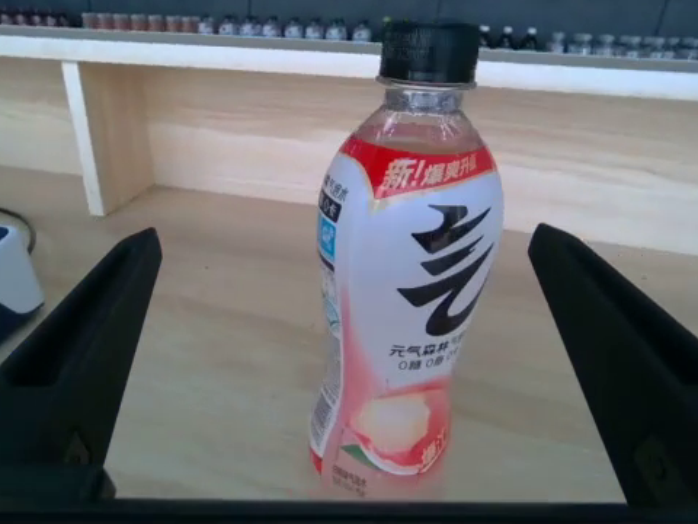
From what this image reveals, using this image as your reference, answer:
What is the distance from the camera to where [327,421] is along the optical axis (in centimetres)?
19.6

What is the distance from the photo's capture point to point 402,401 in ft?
0.577

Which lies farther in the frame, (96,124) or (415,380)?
(96,124)

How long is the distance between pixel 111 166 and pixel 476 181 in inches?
16.88

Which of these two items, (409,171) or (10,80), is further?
(10,80)

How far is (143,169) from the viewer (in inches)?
20.25

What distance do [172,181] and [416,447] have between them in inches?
17.69

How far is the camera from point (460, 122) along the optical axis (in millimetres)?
151

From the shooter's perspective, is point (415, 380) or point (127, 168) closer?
point (415, 380)

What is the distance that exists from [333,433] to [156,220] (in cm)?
34.2

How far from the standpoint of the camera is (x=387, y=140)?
0.481 ft

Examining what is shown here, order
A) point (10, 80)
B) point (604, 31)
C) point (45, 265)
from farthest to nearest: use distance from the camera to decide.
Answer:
point (604, 31) > point (10, 80) > point (45, 265)

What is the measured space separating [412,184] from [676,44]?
1.841 metres

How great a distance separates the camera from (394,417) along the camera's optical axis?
0.586 feet

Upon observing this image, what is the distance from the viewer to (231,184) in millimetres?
515

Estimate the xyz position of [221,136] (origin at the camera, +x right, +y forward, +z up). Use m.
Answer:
(-0.136, 0.495, 0.134)

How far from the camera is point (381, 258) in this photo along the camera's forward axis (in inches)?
5.80

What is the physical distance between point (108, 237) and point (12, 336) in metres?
0.147

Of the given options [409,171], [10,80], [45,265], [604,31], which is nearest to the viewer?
[409,171]

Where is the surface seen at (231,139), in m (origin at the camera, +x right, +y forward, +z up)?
(-0.124, 0.492, 0.130)

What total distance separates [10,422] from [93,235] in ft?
1.367

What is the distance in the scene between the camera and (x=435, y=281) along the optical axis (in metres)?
0.151

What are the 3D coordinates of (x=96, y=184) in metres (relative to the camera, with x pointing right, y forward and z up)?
(-0.249, 0.449, 0.077)
